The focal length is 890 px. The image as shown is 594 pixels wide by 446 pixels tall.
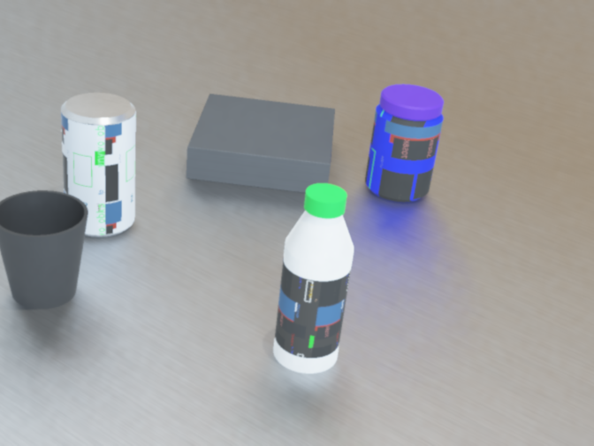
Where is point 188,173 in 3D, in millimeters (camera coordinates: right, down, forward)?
(-116, -54, 956)

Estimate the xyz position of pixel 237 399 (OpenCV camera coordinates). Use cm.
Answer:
(-4.5, 13.2, 66.6)

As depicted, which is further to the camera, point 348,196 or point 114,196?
point 348,196

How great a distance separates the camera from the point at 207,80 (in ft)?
3.966

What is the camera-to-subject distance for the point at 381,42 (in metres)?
1.427

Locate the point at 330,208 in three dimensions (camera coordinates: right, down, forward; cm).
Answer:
(2.4, -1.0, 63.9)

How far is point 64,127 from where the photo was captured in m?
0.794

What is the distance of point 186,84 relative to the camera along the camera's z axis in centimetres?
119.1

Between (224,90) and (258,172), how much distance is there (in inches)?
10.65

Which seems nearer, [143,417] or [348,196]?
[143,417]

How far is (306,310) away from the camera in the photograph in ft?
2.200

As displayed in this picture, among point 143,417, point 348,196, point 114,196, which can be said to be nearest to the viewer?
point 143,417

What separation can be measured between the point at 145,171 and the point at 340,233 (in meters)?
0.375

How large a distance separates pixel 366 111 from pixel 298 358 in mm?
549

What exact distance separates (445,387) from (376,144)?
32.4cm

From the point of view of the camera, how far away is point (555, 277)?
86.1cm

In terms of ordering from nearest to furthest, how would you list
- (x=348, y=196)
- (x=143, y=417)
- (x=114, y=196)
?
(x=143, y=417)
(x=114, y=196)
(x=348, y=196)

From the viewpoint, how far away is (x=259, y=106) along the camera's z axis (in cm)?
105.3

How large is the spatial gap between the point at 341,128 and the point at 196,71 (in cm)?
24.7

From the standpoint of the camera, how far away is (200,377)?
684 millimetres

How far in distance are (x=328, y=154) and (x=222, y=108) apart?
156 mm

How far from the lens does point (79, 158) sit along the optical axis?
798 mm
